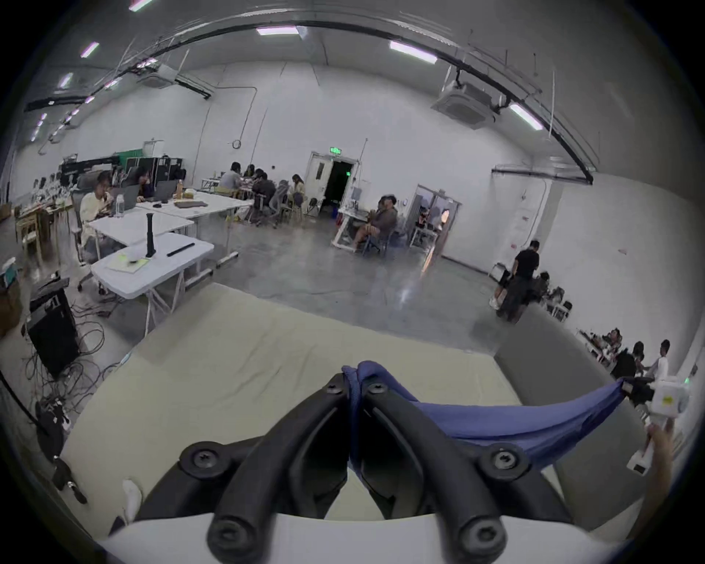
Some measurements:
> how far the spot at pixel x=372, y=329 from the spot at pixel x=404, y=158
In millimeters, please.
About 5831 mm, straight-line.
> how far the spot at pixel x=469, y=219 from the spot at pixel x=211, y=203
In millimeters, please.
About 7408 mm, straight-line.
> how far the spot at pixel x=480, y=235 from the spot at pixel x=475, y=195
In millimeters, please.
About 1510 mm, straight-line.
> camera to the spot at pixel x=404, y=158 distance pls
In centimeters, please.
The camera is 566.7 cm from the spot at pixel x=404, y=158.
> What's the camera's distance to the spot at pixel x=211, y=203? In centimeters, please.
Maybe 179.5 cm.
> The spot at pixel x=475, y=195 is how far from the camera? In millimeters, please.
Roughly 6041 mm.
